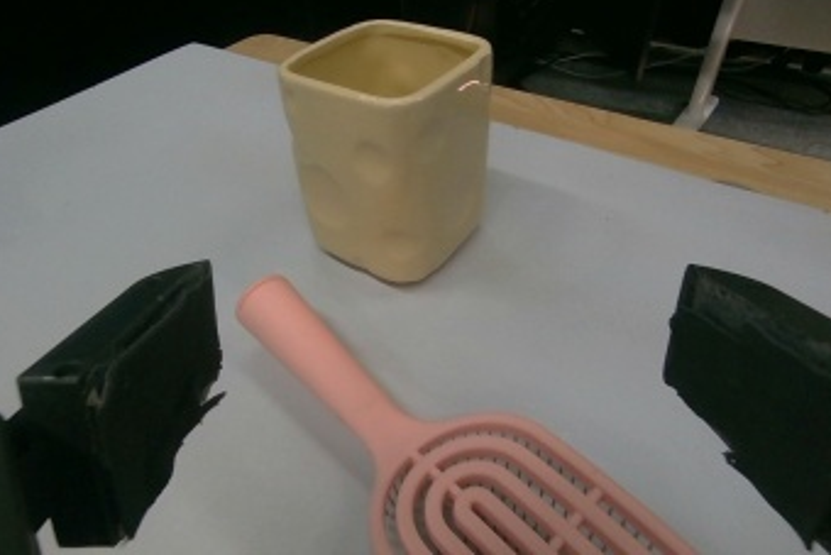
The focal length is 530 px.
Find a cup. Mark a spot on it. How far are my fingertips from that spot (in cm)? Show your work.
Where the fingertips would meet: at (429, 292), depth ~ 11.2 cm
Cup: at (389, 152), depth ~ 22.7 cm
Forward = object depth - fingertip depth = 22.7 - 11.2 = 11.5 cm
Right of the fingertips ~ -0.8 cm
Down from the fingertips ~ -5.3 cm
Distance = sqrt(forward**2 + right**2 + down**2) = sqrt(11.5**2 + (-0.8)**2 + (-5.3)**2) = 12.7 cm
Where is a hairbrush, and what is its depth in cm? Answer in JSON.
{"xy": [360, 382], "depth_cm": 21.7}
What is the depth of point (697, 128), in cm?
151.9
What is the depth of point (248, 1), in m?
0.941
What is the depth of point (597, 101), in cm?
170.7
